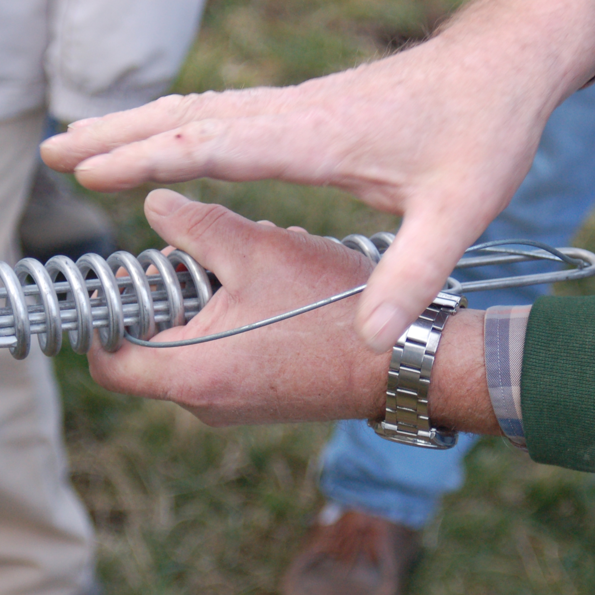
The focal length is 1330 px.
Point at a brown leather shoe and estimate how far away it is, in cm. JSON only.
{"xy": [347, 584], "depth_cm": 115.9}
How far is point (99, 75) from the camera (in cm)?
89.2
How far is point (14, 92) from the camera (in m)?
0.919
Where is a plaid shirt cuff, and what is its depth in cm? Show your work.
Position in the image: (506, 367)
Endpoints: (504, 306), (509, 440)
Size in pixels = sqrt((509 - 504)^2 + (440 - 306)^2) = 134 px
True size ≈ 7.5 cm
Depth = focal length * true size / size in pixels = 1330 * 7.5 / 134 = 74.4 cm
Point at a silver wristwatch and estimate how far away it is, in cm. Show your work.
Position in the image: (416, 380)
Endpoints: (404, 442), (438, 294)
Size in pixels = sqrt((438 - 404)^2 + (442 - 294)^2) = 152 px
True size ≈ 8.5 cm
Depth = focal length * true size / size in pixels = 1330 * 8.5 / 152 = 74.4 cm
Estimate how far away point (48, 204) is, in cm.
145.1
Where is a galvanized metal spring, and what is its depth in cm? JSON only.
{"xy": [75, 305], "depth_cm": 68.4}
